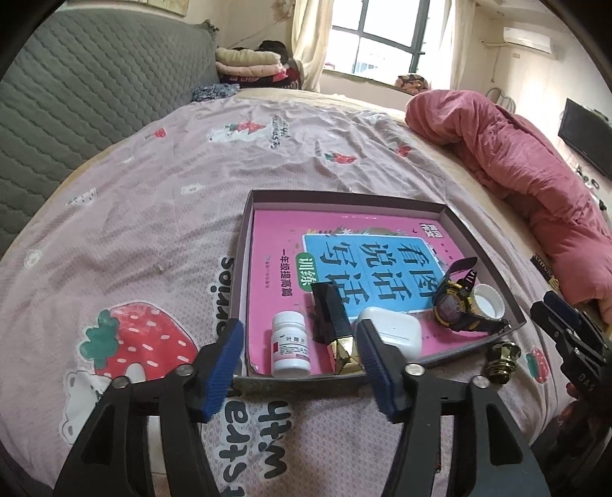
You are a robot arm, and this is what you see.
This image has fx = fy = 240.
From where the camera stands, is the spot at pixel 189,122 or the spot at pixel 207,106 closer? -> spot at pixel 189,122
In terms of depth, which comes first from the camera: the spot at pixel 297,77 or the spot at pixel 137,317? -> spot at pixel 137,317
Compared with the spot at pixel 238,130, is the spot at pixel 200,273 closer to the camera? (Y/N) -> Y.
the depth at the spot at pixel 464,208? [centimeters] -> 39.8
